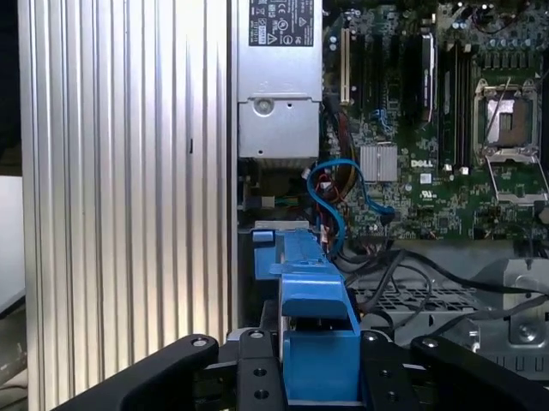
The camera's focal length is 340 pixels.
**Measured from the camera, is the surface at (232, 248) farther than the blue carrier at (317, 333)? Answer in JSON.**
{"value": true}

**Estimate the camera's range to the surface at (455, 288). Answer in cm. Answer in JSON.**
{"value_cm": 41.6}

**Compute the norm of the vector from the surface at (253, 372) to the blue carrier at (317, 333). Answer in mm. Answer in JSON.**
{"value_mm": 24}

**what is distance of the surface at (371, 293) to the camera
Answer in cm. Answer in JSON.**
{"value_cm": 40.9}

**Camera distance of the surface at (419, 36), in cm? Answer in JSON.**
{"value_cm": 34.8}

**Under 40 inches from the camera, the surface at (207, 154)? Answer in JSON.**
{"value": true}

